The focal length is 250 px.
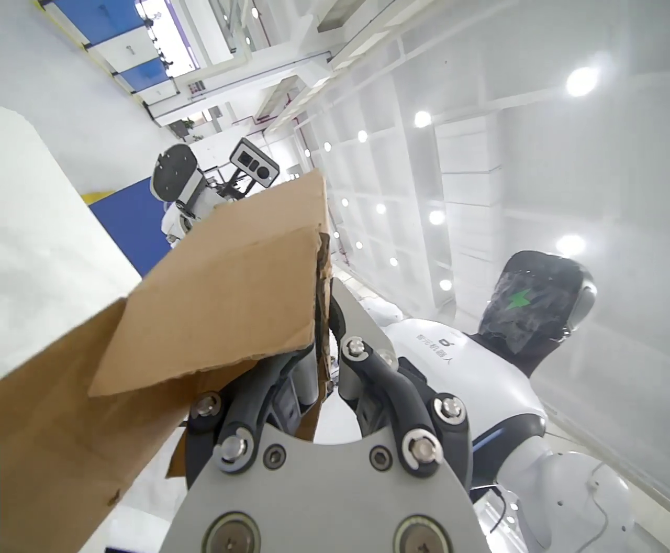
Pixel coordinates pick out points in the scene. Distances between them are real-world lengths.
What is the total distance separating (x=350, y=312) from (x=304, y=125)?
860.1cm

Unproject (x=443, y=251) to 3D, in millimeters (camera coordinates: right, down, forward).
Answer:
(2520, -684, 5371)

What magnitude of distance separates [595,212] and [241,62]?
6.63 m

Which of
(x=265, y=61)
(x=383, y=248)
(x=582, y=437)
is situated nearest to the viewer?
(x=582, y=437)

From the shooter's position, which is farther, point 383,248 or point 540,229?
point 383,248

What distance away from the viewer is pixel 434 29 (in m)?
3.61

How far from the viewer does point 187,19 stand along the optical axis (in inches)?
183.51

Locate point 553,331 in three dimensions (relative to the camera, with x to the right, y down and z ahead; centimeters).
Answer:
(42.4, 9.0, 44.6)

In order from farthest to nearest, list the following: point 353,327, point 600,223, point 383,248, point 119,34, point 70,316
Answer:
point 383,248, point 119,34, point 600,223, point 70,316, point 353,327

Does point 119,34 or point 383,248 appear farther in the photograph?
point 383,248

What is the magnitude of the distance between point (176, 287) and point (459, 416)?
105 millimetres

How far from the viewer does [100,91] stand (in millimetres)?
3206

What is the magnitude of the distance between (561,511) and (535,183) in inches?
184.56

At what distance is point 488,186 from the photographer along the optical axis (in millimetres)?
4001

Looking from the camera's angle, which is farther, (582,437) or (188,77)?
(188,77)

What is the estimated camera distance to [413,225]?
17.731ft

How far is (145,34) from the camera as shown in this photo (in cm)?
360.9

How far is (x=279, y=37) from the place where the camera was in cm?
492.7

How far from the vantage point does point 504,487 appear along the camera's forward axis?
352 mm

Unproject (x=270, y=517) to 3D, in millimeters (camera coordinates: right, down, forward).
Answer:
(-12, 50, 51)

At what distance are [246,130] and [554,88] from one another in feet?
22.03

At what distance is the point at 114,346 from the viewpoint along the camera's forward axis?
0.08 meters

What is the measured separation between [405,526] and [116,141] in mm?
4518
